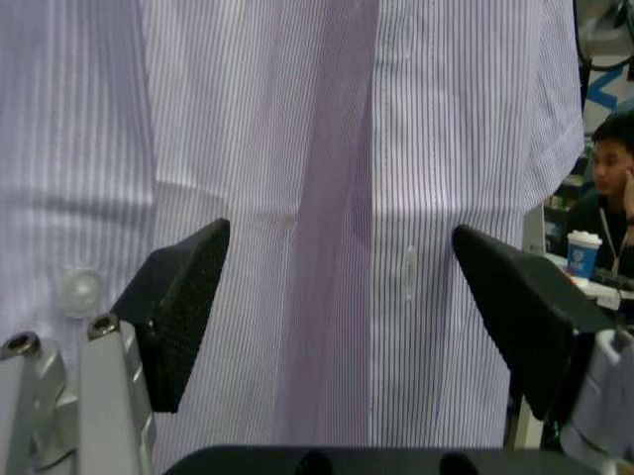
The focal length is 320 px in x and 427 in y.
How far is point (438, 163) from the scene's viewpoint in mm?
170

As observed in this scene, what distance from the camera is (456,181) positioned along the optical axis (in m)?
0.169

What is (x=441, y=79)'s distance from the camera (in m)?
0.167

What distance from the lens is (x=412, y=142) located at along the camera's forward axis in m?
0.167

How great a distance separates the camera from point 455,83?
0.546 feet

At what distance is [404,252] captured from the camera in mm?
166

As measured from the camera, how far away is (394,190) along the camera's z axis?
0.535 ft

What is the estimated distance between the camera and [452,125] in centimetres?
16.9

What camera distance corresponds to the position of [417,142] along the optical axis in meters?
0.167
